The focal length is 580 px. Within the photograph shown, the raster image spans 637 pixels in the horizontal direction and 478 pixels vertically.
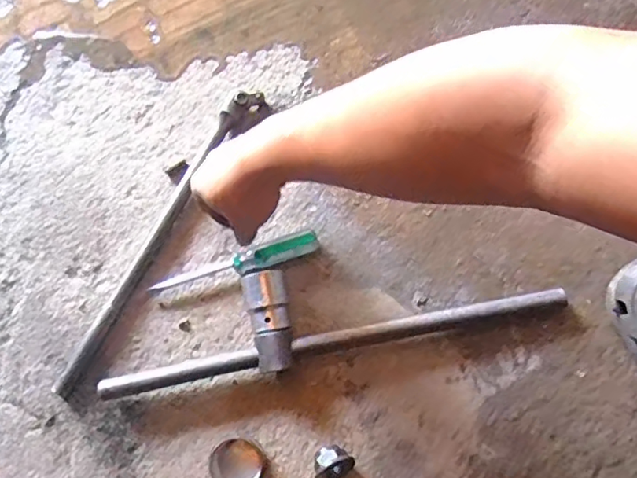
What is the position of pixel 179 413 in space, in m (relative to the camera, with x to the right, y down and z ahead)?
(-0.137, 0.172, 0.568)

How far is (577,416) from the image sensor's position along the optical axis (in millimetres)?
559

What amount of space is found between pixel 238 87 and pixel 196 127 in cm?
6.6

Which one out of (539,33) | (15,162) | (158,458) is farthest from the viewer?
(15,162)

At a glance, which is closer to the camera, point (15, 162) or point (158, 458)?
point (158, 458)

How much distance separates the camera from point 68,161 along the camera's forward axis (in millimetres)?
635

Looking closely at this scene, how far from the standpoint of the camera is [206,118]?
0.644 meters

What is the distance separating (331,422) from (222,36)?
0.449m

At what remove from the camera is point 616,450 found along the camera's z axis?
21.79 inches

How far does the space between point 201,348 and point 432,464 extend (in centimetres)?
25.3

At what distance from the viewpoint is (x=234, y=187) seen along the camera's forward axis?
17.41 inches

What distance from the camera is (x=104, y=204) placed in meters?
0.624

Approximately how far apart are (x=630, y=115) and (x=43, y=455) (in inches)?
22.80

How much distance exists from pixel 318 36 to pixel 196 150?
0.637 feet

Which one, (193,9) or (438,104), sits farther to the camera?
(193,9)

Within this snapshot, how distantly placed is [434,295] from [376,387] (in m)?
0.110

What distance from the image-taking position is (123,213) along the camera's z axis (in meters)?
0.622

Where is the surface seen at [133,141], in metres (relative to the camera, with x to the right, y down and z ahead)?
(-0.205, -0.108, 0.638)

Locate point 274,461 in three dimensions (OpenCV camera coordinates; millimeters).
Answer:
(-42, 214, 555)

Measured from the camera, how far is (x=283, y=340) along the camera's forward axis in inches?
21.67

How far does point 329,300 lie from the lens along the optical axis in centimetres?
59.3

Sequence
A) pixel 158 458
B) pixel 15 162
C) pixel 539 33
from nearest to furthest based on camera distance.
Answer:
pixel 539 33 → pixel 158 458 → pixel 15 162
